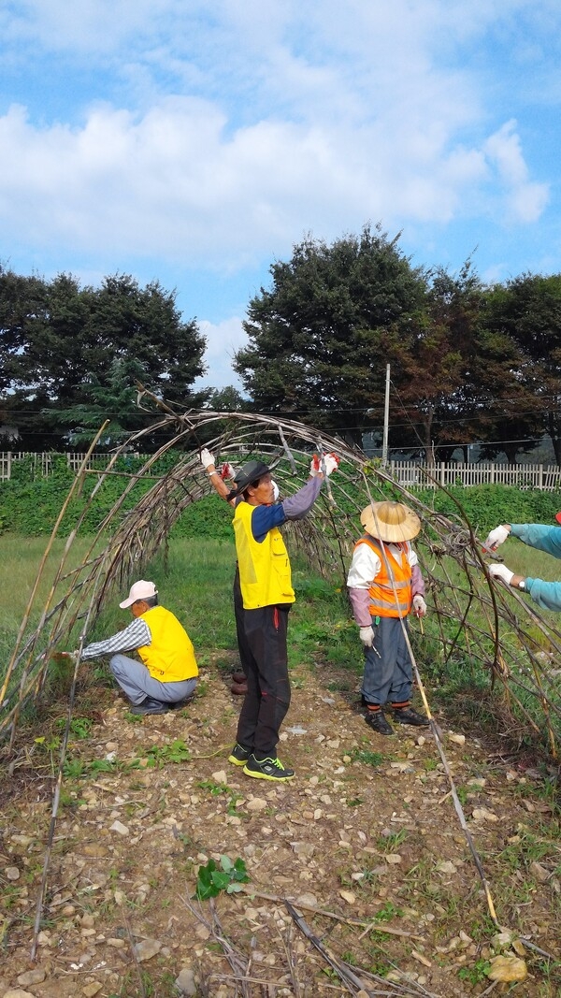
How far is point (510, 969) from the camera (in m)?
2.443
